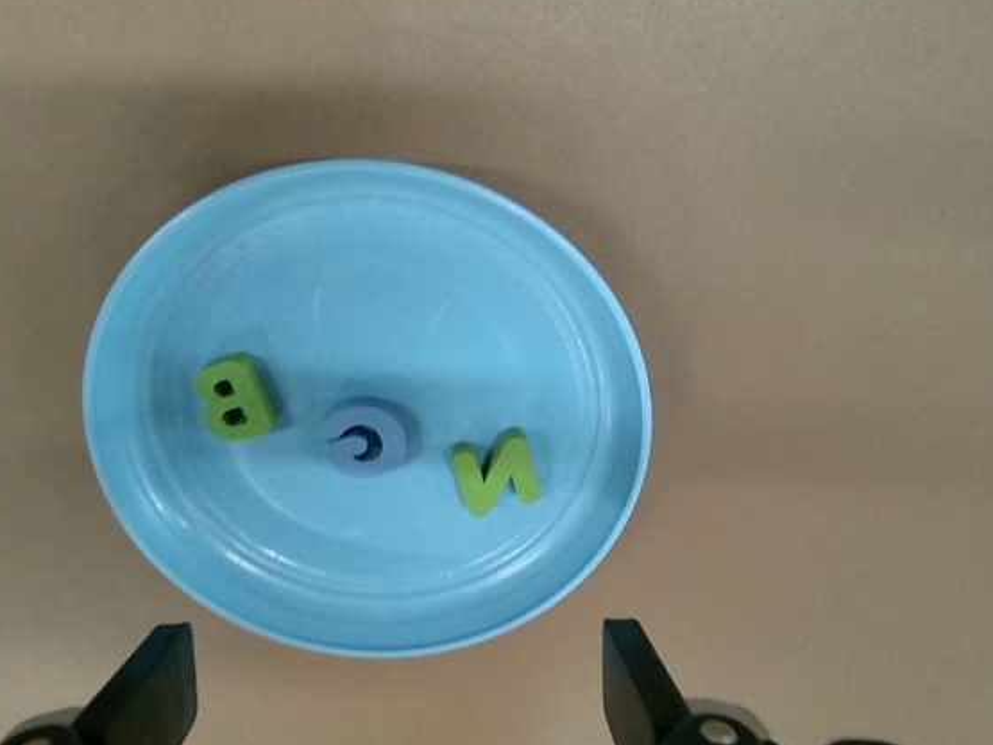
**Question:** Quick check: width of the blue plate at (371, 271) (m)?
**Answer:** 0.19 m

